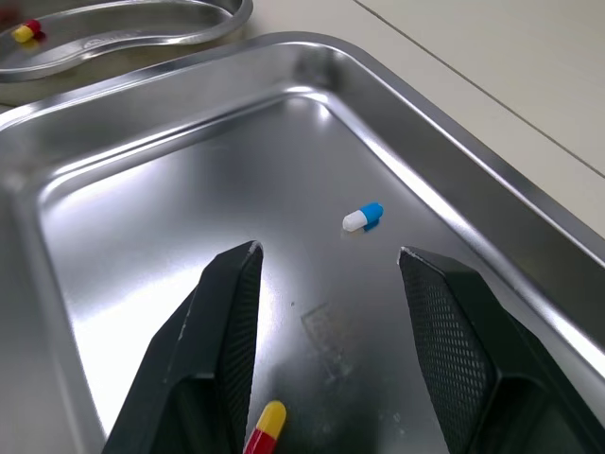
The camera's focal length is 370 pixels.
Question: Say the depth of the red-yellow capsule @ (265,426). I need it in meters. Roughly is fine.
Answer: Somewhere near 0.12 m.

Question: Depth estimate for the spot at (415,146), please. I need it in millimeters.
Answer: About 185 mm.

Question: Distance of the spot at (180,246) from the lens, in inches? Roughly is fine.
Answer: It's roughly 6 in from the lens.

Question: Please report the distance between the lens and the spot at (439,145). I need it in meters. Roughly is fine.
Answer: I'd say 0.17 m.

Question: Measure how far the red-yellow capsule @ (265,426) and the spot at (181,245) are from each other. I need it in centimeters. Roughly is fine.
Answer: Around 8 cm, point to point.

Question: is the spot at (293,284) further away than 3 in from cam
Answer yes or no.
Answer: yes

